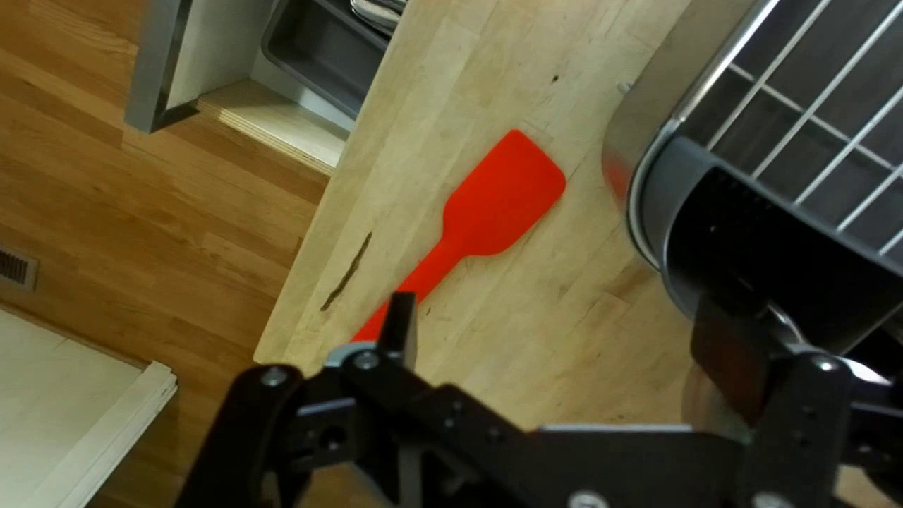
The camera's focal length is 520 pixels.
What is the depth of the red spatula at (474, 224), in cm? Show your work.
Real span: about 5.2 cm
Edges: (448, 201), (503, 250)
Apparent span = sqrt((503 - 448)^2 + (250 - 201)^2) = 74 px
Distance from the camera = focal length * real span / apparent span = 520 * 5.2 / 74 = 36.5 cm
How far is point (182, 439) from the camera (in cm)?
183.6
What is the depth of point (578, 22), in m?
0.290
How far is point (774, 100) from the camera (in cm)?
25.9
